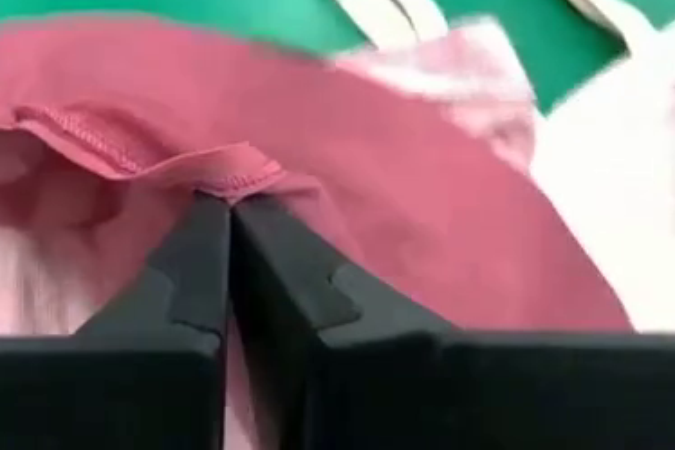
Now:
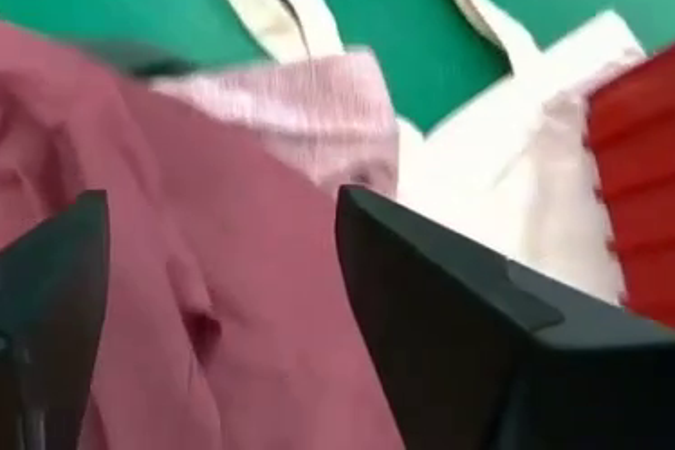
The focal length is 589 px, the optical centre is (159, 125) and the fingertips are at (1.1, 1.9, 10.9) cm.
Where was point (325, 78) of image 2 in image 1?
[455, 50]
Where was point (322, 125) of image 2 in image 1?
[458, 91]
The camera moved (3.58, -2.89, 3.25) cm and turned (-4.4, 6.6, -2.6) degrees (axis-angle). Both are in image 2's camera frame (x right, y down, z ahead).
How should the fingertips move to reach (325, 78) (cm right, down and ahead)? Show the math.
Match in image 1: (455, 50)
Lens distortion: small
Without the rotation = (455, 50) rotated by (4.4, -6.6, 2.6) degrees = (381, 20)
Parallax in y = 20 - 78 = -58 px
Pixels from centre = 20 - 125 = -105 px
Depth = (focal length * move down - pixels from centre * move ahead) / parallax = (589 * (-2.89) - (-105) * 3.25) / (-58) = (-1702.21 - (-341.25)) / (-58) = -1360.96 / (-58) = 23.5 cm
Right of the camera = (x - centre x) * depth / focal length = (325 - 159) * 23.5 / 589 = 6.6 cm
Down from the camera = (y - centre y) * depth / focal length = (78 - 125) * 23.5 / 589 = -1.9 cm
From the fingertips = (right, down, depth) - fingertips = (6.6, -1.9, 23.5) - (1.1, 1.9, 10.9) = (5.5, -3.8, 12.6) cm
Between the fingers? no
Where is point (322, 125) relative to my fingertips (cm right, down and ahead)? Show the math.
Match in image 1: (458, 91)
Lens distortion: small
Without the rotation = (458, 91) rotated by (4.4, -6.6, 2.6) degrees = (381, 60)
Parallax in y = 60 - 125 = -65 px
Pixels from centre = 60 - 125 = -65 px
Depth = (focal length * move down - pixels from centre * move ahead) / parallax = (589 * (-2.89) - (-65) * 3.25) / (-65) = (-1702.21 - (-211.25)) / (-65) = -1490.96 / (-65) = 22.9 cm
Right of the camera = (x - centre x) * depth / focal length = (322 - 159) * 22.9 / 589 = 6.3 cm
Down from the camera = (y - centre y) * depth / focal length = (125 - 125) * 22.9 / 589 = 0.0 cm
From the fingertips = (right, down, depth) - fingertips = (6.3, 0.0, 22.9) - (1.1, 1.9, 10.9) = (5.2, -1.9, 12.0) cm
Between the fingers? no
